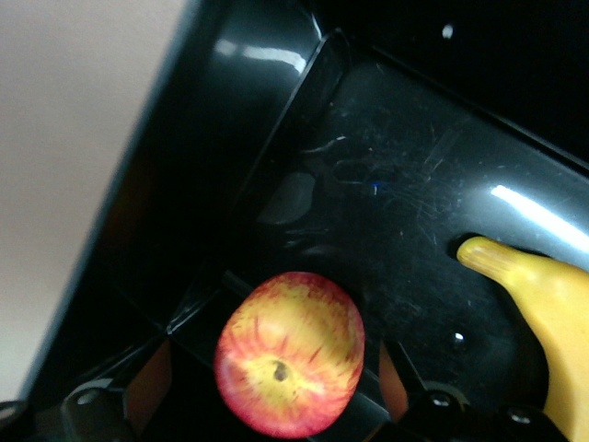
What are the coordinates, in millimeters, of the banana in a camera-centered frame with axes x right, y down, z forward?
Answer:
(113, 29, 159)
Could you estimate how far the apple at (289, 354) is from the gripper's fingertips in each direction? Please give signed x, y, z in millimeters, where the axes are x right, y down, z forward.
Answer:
(7, -9, -17)
